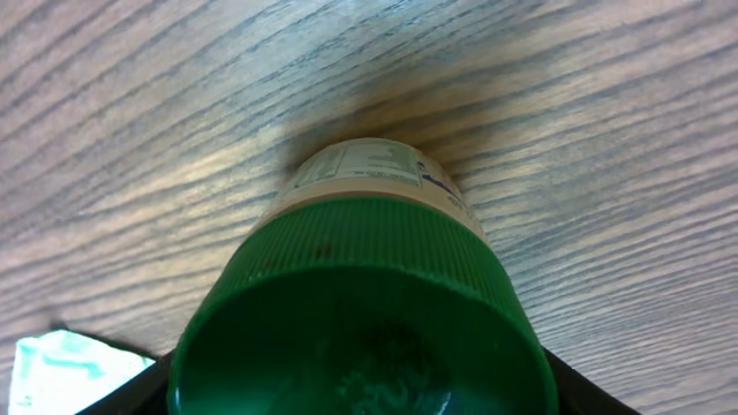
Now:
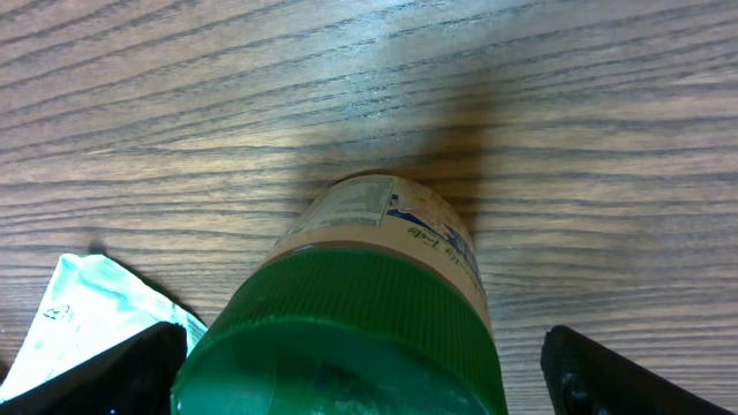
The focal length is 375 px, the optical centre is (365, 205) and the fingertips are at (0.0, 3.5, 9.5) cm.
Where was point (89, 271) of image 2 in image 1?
[52, 349]
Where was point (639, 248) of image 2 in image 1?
[555, 183]
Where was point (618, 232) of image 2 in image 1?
[529, 173]
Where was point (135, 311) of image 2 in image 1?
[107, 375]
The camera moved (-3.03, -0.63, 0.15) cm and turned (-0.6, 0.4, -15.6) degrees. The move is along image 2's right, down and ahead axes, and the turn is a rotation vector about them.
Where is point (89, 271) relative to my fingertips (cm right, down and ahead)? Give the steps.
Same point in image 1: (52, 349)
Lens distortion: small
Corrected for the turn = (52, 349) rotated by (0.6, -0.4, 15.6) degrees = (22, 255)
Shift in x = 22 − 89 = -67 px
Pixels from centre = 22 − 365 = -343 px
Depth = (focal length × move right − pixels from centre × move ahead) ÷ shift = (375 × (-3.03) − (-343) × 0.15) ÷ (-67) = (-1136.25 − (-51.45)) ÷ (-67) = -1084.8 ÷ (-67) = 16.2 cm
Right of the camera ≈ -12.1 cm
Down from the camera ≈ 2.9 cm
From the fingertips = (right, down, depth) − fingertips = (-12.1, 2.9, 16.2) − (0.0, 3.5, 9.5) = (-12.1, -0.6, 6.7) cm
Would closing now pinch that exact spot? no
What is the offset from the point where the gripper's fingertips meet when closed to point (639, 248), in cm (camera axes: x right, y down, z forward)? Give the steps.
Same point in image 1: (555, 183)
Lens distortion: small
Corrected for the turn = (555, 183) rotated by (0.6, -0.4, 15.6) degrees = (551, 231)
Shift in x = 551 − 639 = -88 px
Pixels from centre = 551 − 365 = 186 px
Depth = (focal length × move right − pixels from centre × move ahead) ÷ shift = (375 × (-3.03) − 186 × 0.15) ÷ (-88) = (-1136.25 − 27.9) ÷ (-88) = -1164.15 ÷ (-88) = 13.2 cm
Right of the camera = (x − centre x) × depth ÷ focal length = (639 − 365) × 13.2 ÷ 375 = 9.6 cm
Down from the camera = (y − centre y) × depth ÷ focal length = (248 − 205) × 13.2 ÷ 375 = 1.5 cm
From the fingertips = (right, down, depth) − fingertips = (9.6, 1.5, 13.2) − (0.0, 3.5, 9.5) = (9.6, -2.0, 3.7) cm
Would closing now pinch that exact spot? no
